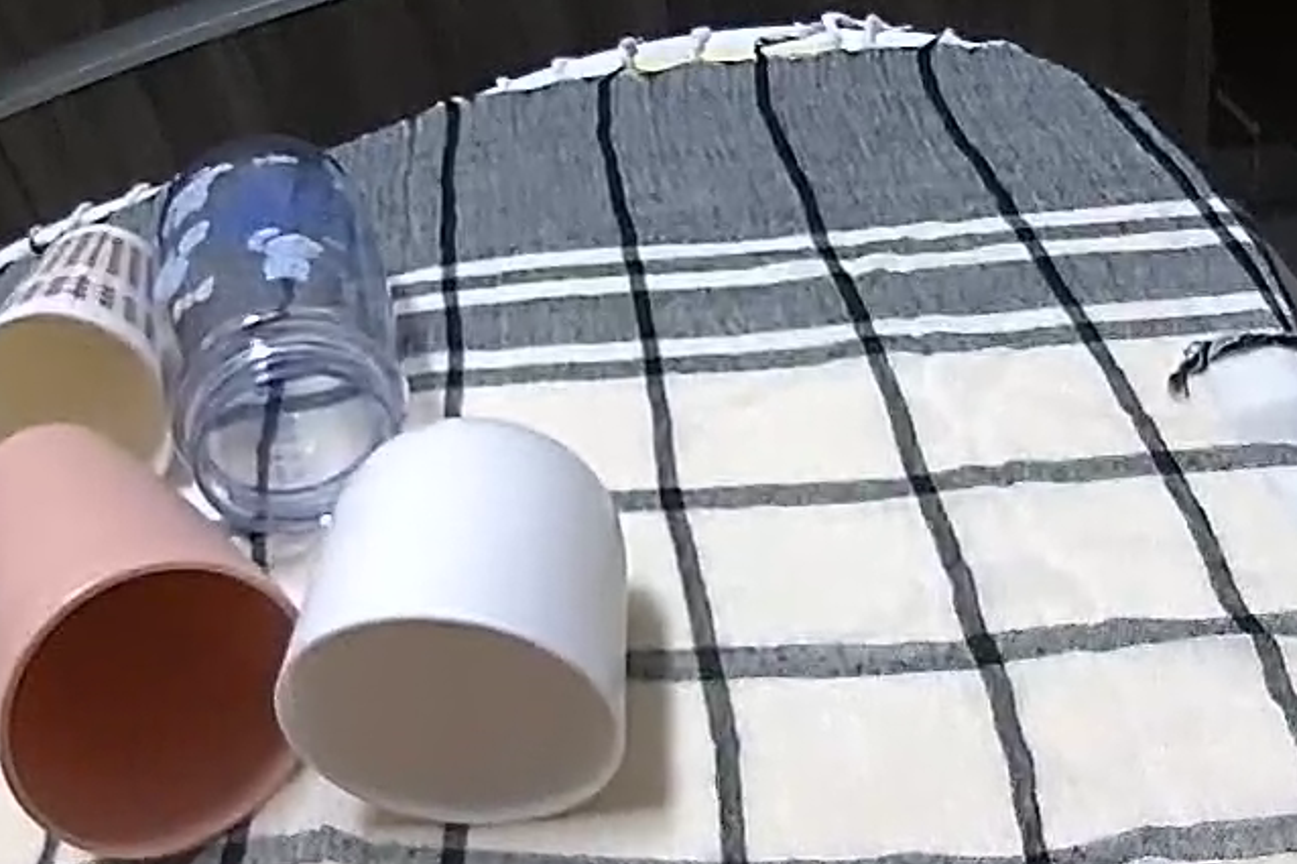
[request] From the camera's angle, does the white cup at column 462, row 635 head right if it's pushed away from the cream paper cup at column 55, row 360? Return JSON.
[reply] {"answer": "yes"}
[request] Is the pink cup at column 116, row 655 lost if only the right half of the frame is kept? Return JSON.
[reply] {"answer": "yes"}
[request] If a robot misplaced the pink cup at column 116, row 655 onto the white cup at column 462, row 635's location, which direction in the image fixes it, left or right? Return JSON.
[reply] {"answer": "left"}
